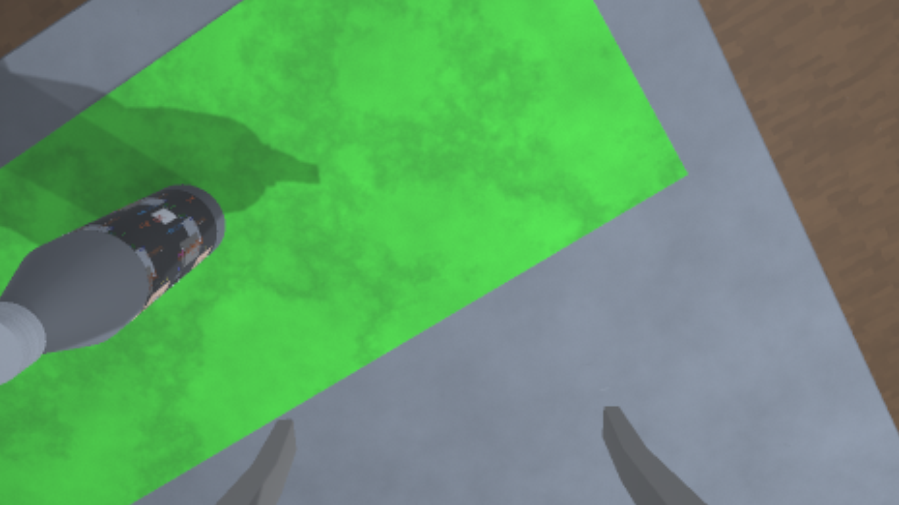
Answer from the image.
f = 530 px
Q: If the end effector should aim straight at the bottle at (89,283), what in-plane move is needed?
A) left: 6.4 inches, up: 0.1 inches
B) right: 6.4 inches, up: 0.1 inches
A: A
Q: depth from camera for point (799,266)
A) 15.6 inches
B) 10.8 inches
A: A
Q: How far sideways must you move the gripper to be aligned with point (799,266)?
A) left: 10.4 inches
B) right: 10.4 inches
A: B
